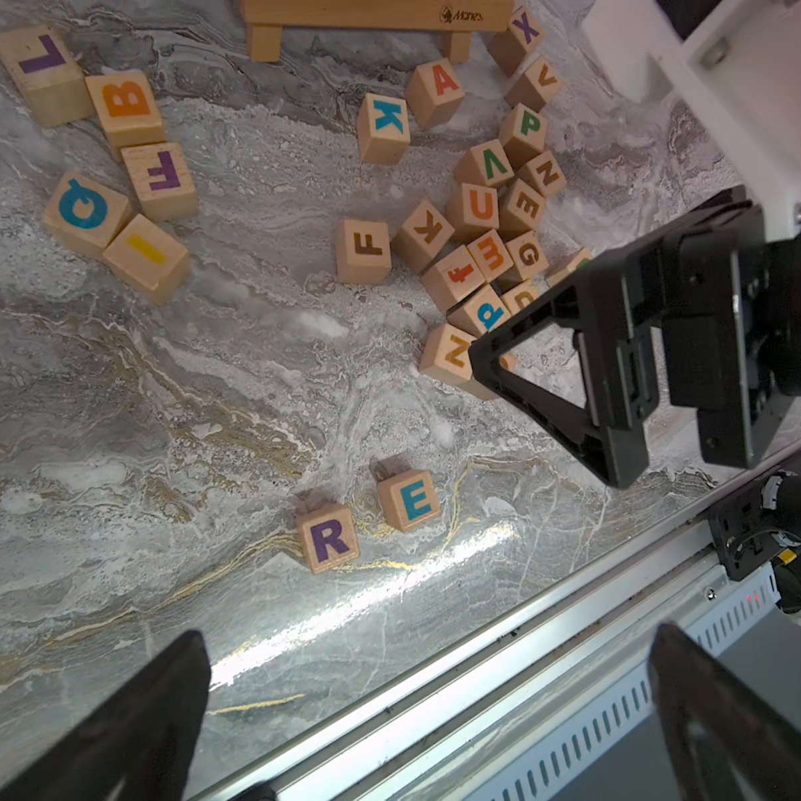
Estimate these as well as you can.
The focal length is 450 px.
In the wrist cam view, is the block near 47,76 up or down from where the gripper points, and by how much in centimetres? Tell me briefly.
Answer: 12.1 cm up in the tool frame.
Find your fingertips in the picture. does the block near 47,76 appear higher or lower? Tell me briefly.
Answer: In the picture, the block near 47,76 appears higher than the fingertips.
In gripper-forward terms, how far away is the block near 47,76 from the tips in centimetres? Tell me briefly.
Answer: About 21.5 cm along the axis.
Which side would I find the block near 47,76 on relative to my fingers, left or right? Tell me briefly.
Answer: Left, I think.
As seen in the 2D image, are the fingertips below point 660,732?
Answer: No.
